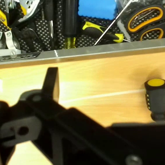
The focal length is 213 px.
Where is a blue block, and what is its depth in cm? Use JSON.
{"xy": [97, 3], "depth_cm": 36.7}
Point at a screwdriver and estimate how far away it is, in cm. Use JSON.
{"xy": [157, 98], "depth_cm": 28.5}
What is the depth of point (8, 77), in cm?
33.9
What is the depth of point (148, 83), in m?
0.294
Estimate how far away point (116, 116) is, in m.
0.337
